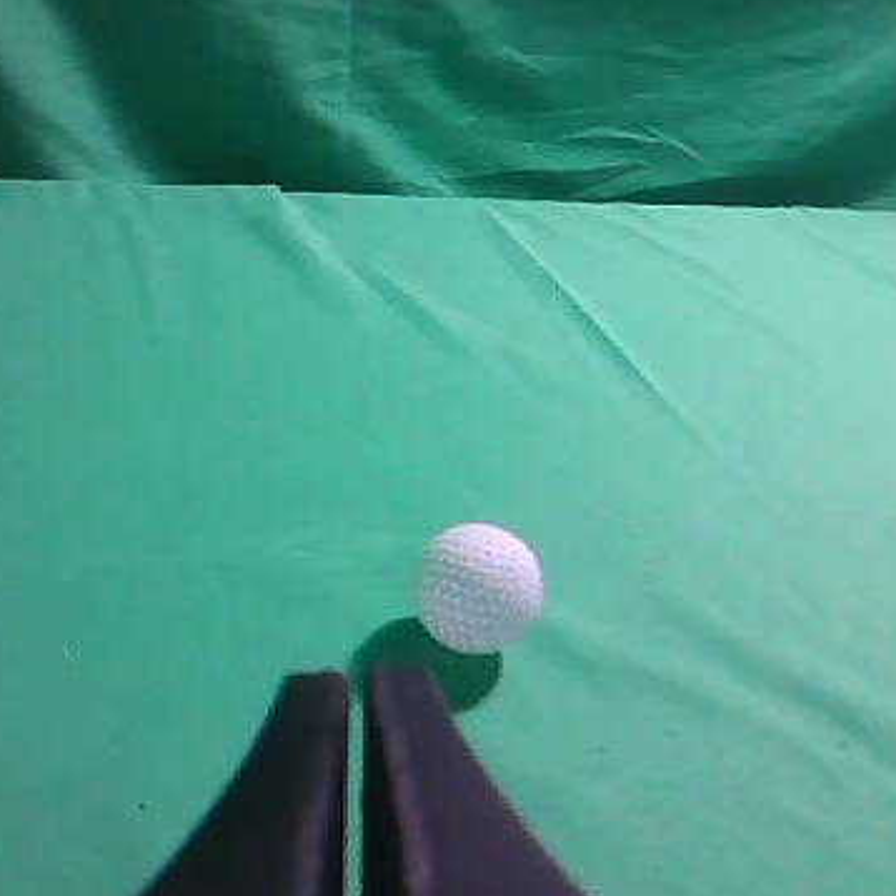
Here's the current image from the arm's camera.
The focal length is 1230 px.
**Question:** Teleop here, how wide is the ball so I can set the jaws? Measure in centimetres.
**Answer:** 3.7 centimeters.

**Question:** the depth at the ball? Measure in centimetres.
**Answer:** 36.8 centimeters.

